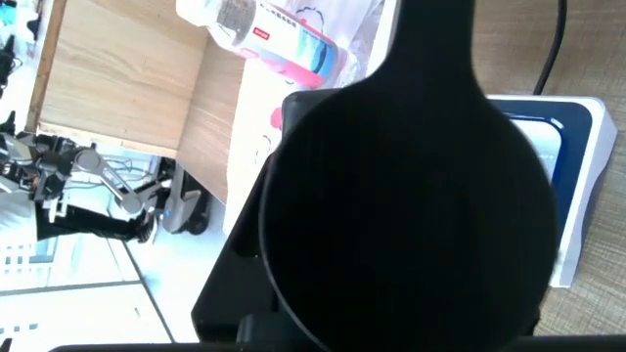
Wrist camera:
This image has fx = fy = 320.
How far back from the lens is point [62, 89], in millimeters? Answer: about 578 millimeters
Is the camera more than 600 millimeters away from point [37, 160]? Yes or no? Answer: yes
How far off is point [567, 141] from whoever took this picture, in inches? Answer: about 7 inches
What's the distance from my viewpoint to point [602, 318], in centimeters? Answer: about 20 centimeters
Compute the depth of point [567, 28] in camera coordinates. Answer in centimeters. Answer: about 24 centimeters
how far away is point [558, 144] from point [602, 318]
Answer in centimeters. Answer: about 12 centimeters
